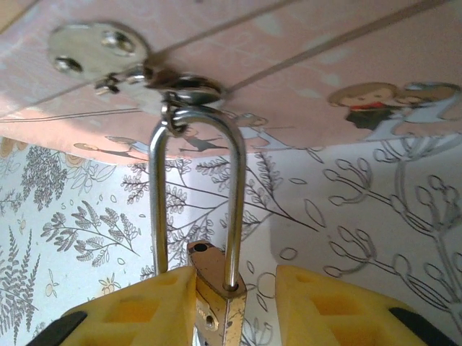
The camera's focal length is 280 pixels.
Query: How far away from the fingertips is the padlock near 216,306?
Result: 10 mm
